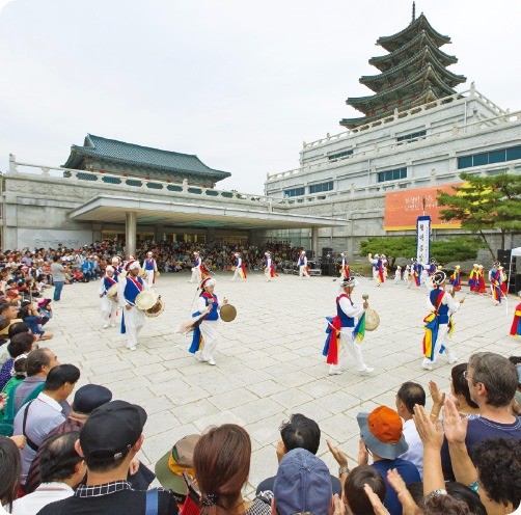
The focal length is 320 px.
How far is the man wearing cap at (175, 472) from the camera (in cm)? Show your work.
Opposite edges: (190, 434), (180, 503)
True size ≈ 36.7 cm
Apparent size = sqrt((190 - 180)^2 + (503 - 434)^2) = 70 px
Depth = focal length * true size / apparent size = 320 * 36.7 / 70 = 167.8 cm
